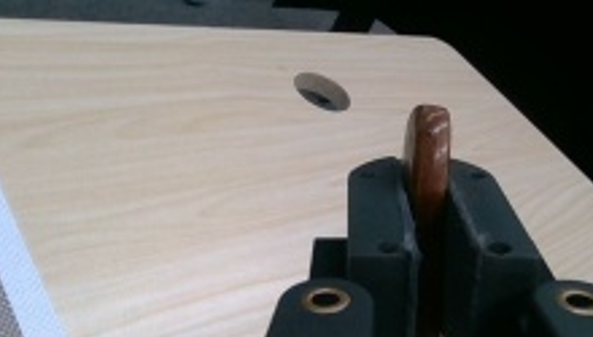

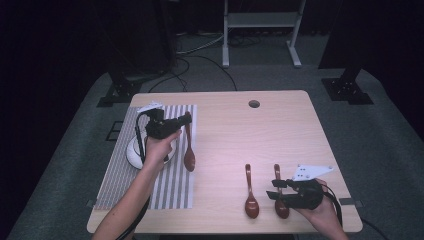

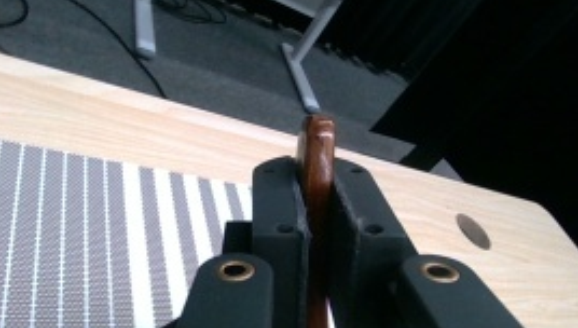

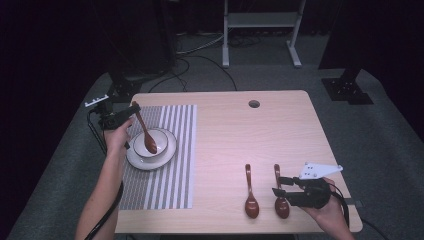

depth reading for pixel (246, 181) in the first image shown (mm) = 370
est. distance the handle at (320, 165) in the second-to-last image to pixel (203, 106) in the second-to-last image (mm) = 1577
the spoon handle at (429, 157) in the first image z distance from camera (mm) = 93
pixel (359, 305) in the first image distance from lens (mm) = 68
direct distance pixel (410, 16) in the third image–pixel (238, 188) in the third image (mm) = 2474
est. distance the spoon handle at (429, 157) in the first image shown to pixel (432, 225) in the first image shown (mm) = 11
